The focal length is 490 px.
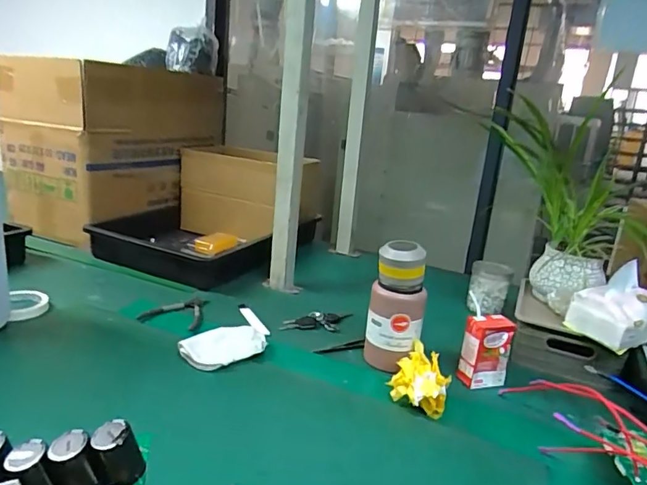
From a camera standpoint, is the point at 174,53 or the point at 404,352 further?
the point at 174,53

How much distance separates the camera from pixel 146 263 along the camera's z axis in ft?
3.554

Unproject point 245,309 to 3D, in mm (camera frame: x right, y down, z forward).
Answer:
(-152, 131, 949)

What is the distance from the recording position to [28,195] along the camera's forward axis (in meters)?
1.154

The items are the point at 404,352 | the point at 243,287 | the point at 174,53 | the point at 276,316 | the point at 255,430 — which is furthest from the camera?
the point at 174,53

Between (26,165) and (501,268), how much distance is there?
43.13 inches

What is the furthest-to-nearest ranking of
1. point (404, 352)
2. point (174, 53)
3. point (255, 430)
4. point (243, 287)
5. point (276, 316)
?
point (174, 53)
point (243, 287)
point (276, 316)
point (404, 352)
point (255, 430)

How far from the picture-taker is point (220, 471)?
53.9 cm

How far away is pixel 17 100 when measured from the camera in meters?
1.085

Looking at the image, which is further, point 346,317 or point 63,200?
point 63,200

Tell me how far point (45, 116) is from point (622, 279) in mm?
1177

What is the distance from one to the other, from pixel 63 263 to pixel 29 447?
27.75 inches

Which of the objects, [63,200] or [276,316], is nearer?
[276,316]

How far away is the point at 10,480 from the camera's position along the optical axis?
1.329ft

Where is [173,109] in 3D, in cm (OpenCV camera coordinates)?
(-38.5, -34.1, 124.8)

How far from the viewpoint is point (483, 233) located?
1221mm

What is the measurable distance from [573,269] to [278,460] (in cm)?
62.1

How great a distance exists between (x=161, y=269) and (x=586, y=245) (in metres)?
0.867

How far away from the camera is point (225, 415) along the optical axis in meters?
0.643

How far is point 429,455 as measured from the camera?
60.7cm

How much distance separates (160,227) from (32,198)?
31.6cm

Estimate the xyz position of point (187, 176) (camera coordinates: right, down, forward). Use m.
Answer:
(-0.358, -0.173, 1.281)

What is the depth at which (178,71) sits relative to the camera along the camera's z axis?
1.245 meters
